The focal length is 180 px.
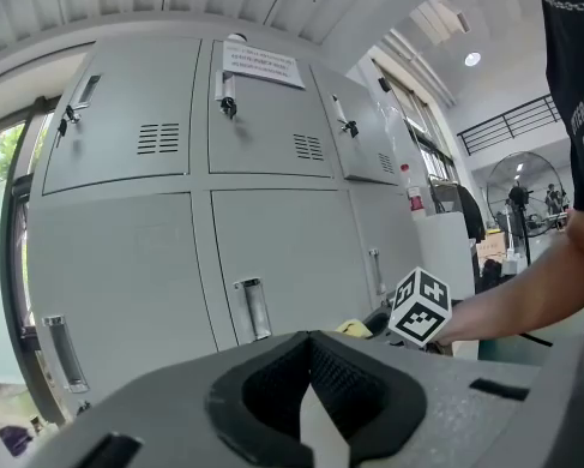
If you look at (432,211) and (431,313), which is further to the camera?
(432,211)

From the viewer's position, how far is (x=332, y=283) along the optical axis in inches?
13.43

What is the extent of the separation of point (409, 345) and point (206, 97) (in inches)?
22.16

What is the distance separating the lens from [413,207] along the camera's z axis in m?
0.61

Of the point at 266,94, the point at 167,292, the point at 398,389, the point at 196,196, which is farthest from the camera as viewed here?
the point at 266,94

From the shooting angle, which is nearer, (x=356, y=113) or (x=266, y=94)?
(x=266, y=94)

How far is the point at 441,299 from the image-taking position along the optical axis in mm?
193

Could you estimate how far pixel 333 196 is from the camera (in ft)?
1.27

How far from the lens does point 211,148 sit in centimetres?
28.9

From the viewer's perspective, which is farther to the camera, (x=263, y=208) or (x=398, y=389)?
(x=263, y=208)

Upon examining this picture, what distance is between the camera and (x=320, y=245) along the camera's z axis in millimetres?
346

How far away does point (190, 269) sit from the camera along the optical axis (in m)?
0.24

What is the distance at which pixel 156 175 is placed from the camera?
0.793 ft

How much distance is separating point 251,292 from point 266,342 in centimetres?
19.1

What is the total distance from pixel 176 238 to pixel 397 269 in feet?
1.65

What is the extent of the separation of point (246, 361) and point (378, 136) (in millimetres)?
674

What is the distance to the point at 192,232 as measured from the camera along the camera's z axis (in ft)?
0.83

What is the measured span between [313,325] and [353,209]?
10.57 inches

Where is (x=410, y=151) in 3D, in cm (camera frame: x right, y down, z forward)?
(60.5, -43.3, 78.6)

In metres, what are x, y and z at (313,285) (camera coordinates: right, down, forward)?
(0.039, 0.094, 0.323)

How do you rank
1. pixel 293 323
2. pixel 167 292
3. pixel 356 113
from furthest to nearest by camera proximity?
1. pixel 356 113
2. pixel 293 323
3. pixel 167 292

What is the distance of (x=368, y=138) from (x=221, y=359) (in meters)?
0.61

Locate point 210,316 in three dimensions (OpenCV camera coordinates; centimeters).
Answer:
(-12.0, 11.8, 23.9)
